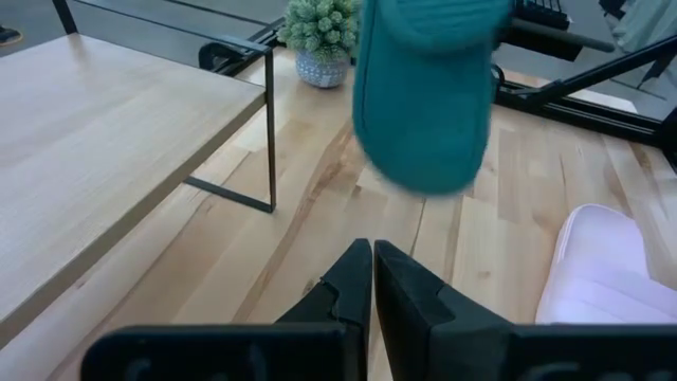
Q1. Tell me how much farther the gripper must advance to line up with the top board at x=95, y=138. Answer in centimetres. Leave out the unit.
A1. 11.0

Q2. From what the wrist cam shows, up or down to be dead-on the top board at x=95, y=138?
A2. up

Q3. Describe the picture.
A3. A robot gripper's black fingers point over a wooden tabletop with a potted plant, a small metal-framed shelf, a pale pink item at the right and a teal mitt-like item hanging above.

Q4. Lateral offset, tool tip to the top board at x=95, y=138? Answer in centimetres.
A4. left by 16.1

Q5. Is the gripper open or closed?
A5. The gripper looks closed, with its black fingertips together.

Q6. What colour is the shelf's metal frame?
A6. Black

